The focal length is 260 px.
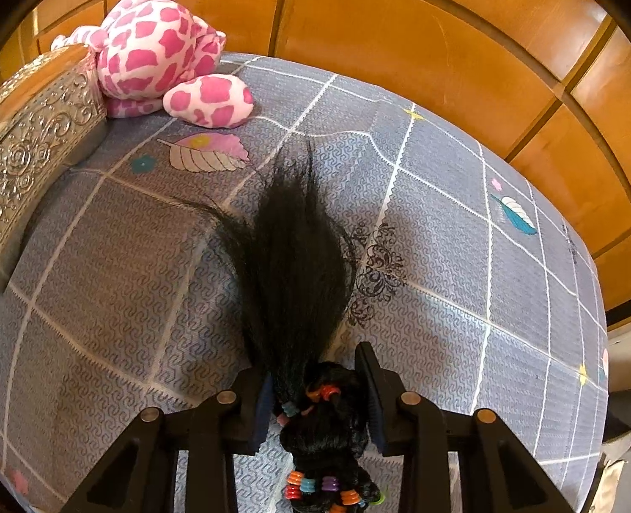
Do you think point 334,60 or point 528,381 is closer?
point 528,381

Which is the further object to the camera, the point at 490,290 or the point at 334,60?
the point at 334,60

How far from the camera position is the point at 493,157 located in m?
0.28

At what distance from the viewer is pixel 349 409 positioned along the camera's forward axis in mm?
87

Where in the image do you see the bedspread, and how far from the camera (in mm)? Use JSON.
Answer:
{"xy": [451, 259], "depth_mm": 175}

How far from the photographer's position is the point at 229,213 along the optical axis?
0.15 m

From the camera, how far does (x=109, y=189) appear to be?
0.14 m

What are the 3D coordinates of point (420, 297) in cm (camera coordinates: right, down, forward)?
(6.6, 2.5, 15.2)

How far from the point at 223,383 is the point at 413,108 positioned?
1.103 ft

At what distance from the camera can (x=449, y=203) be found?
0.20 m

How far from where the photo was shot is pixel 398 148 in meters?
0.22

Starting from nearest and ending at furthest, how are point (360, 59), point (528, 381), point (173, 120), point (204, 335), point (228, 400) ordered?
point (228, 400), point (204, 335), point (528, 381), point (173, 120), point (360, 59)

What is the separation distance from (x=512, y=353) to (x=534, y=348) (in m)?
0.04

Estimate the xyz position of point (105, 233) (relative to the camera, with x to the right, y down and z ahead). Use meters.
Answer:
(-0.131, -0.017, 0.123)

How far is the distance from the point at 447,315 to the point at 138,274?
0.620 feet

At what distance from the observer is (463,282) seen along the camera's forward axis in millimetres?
169

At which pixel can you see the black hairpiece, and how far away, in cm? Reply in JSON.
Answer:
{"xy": [298, 280], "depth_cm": 11.5}

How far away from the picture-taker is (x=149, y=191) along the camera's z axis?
0.14 metres

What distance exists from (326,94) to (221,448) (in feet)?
0.96
